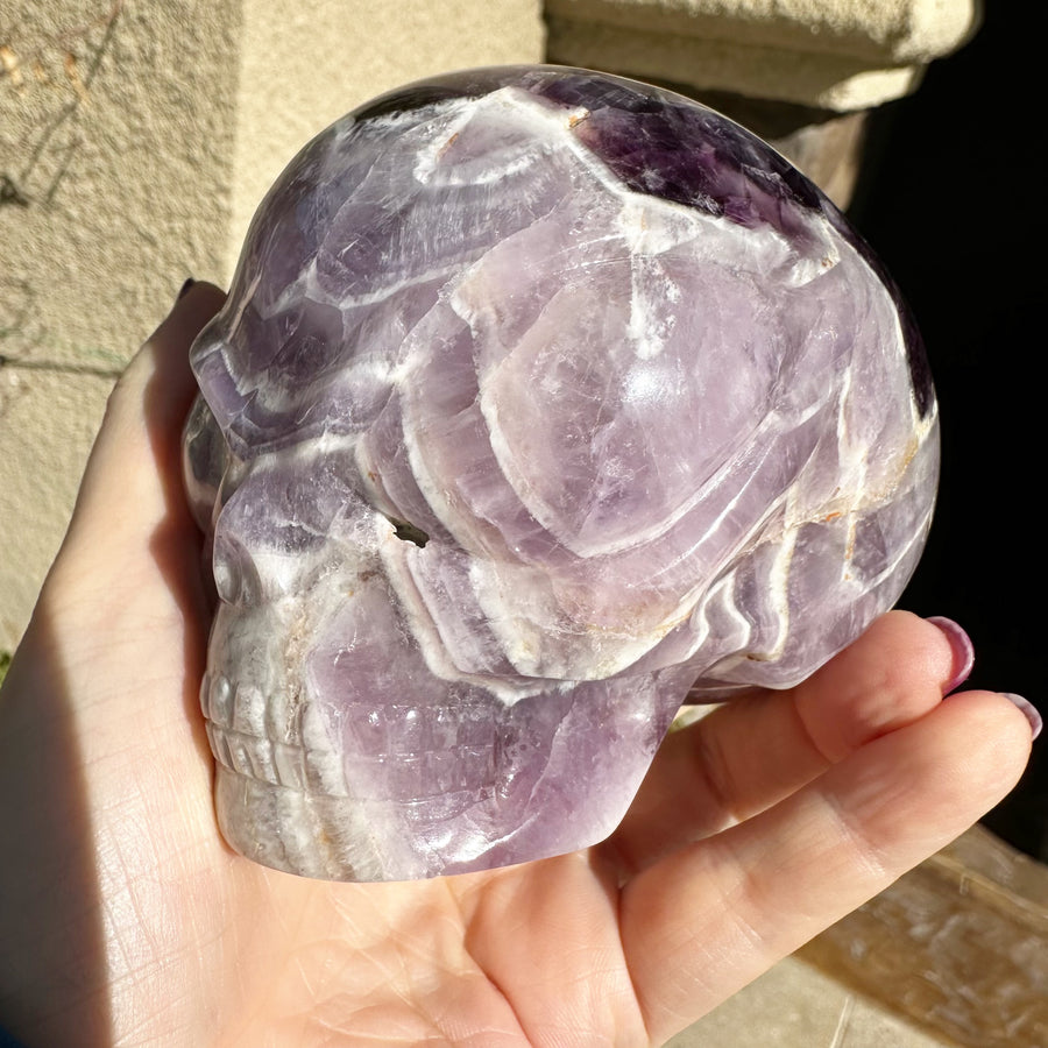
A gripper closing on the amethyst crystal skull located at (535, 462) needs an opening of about 8.9 centimetres.
